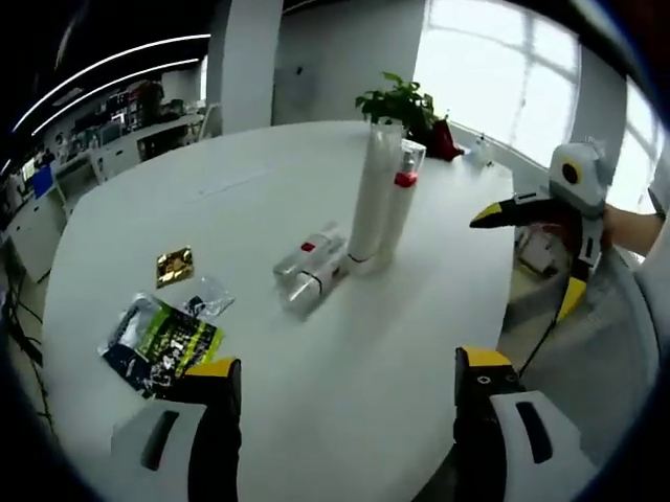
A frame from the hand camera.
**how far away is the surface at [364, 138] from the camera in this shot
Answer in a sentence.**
The surface at [364, 138] appears at a camera distance of 96.1 centimeters.

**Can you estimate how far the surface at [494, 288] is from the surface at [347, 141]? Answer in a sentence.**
A straight line from the surface at [347, 141] to the surface at [494, 288] would be 79.9 centimeters long.

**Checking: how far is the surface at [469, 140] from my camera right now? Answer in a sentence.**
From where the picture was taken, the surface at [469, 140] is about 178.2 centimeters away.

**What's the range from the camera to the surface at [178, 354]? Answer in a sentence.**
The picture puts the surface at [178, 354] at a depth of 17.0 centimeters.

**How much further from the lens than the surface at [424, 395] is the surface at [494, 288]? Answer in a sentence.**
The offset in depth of the surface at [494, 288] relative to the surface at [424, 395] is 12.5 centimeters.

